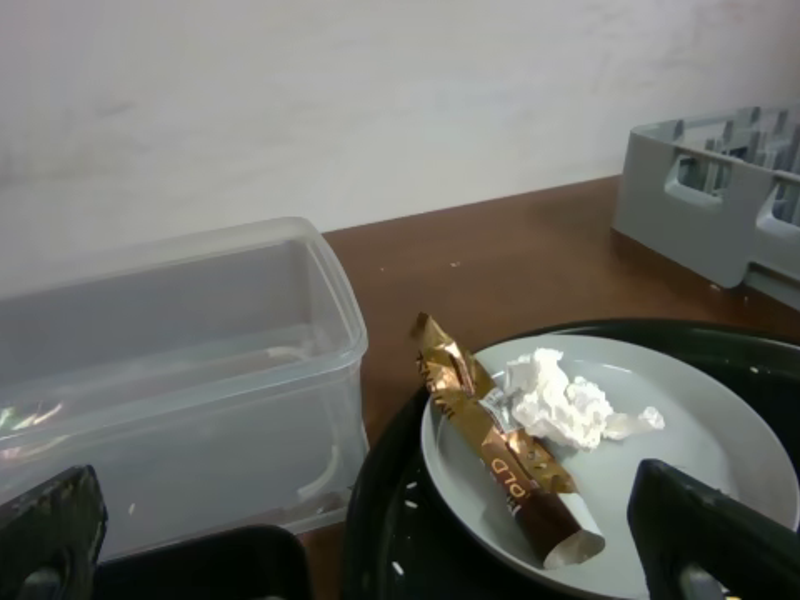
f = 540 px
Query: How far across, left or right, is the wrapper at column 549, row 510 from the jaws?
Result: 8.5 centimetres right
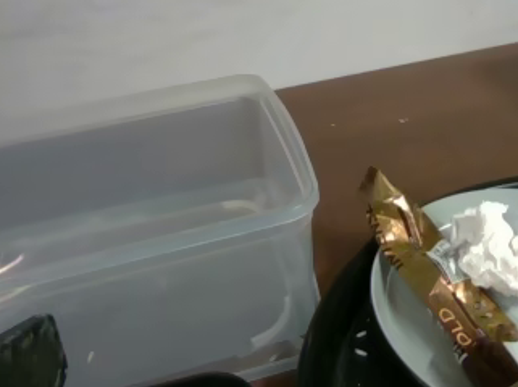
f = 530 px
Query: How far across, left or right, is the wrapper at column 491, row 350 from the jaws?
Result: 8.5 centimetres right
